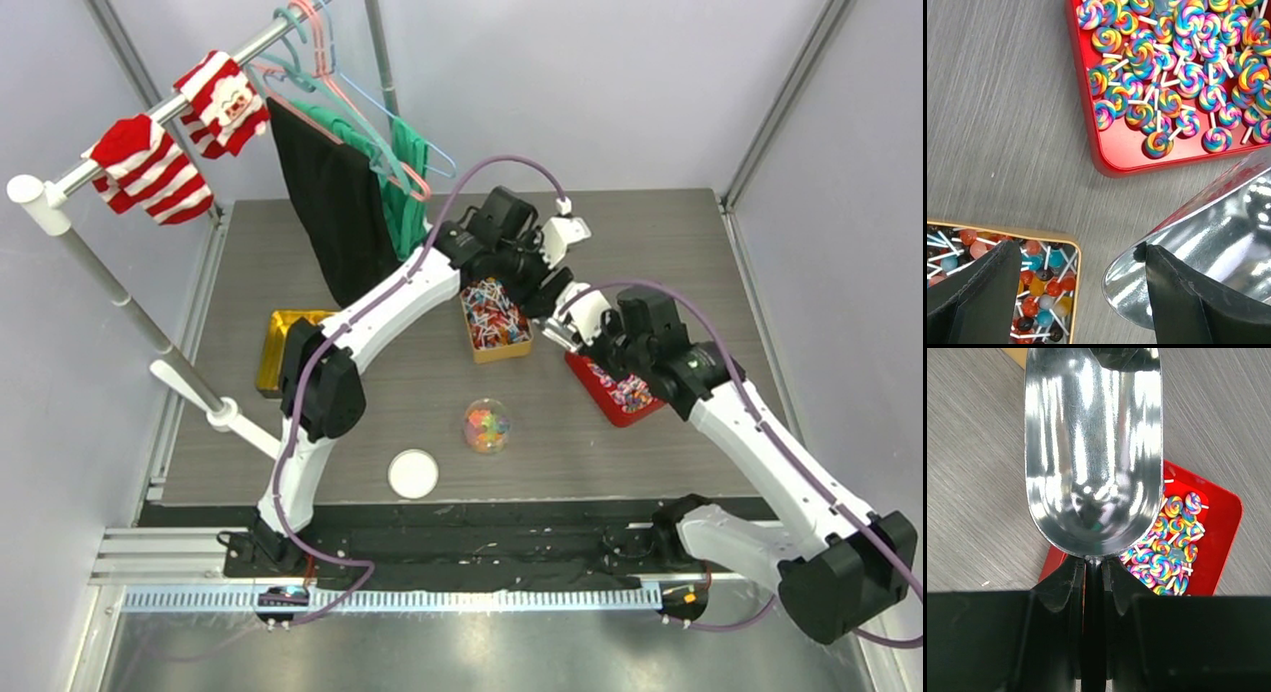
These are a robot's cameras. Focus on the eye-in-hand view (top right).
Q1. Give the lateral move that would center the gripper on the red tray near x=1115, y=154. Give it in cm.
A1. Right by 3.0 centimeters

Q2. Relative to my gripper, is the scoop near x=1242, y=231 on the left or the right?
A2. Right

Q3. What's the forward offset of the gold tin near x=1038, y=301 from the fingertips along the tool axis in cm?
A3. 4.7 centimeters

